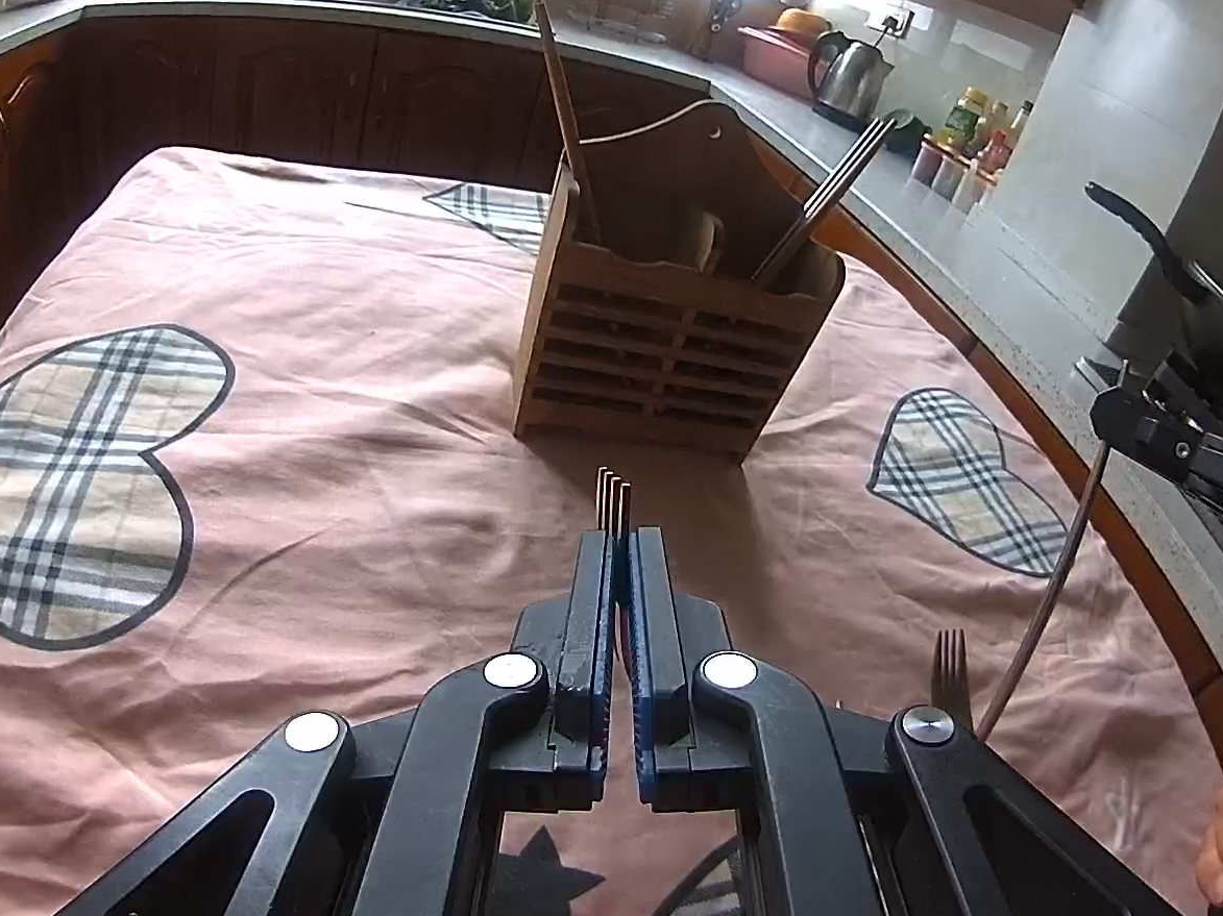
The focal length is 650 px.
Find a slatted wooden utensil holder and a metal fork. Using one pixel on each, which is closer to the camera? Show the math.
Slatted wooden utensil holder: pixel (641, 345), depth ≈ 31.9 cm
Metal fork: pixel (948, 693), depth ≈ 27.3 cm
Compare the depths: 27.3 < 31.9
Closer to the camera: metal fork
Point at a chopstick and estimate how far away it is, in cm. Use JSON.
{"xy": [832, 190], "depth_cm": 33.7}
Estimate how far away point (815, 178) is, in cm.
92.1
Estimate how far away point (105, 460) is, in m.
0.231
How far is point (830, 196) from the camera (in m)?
0.335
